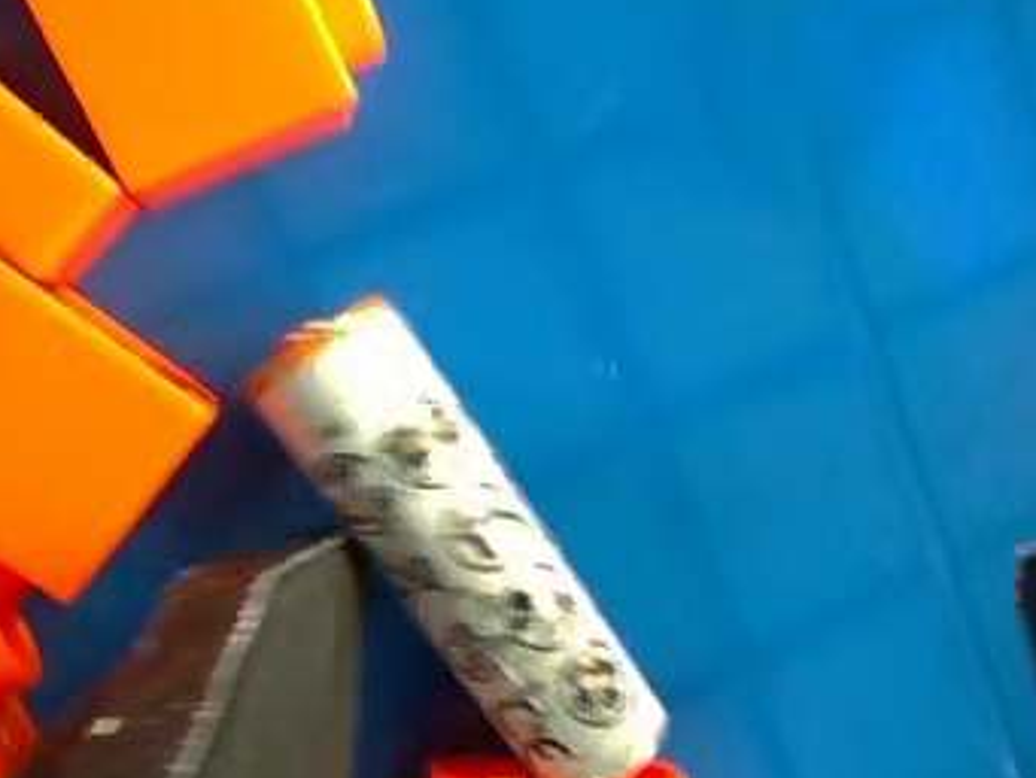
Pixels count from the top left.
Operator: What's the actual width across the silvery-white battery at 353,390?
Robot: 1.3 cm
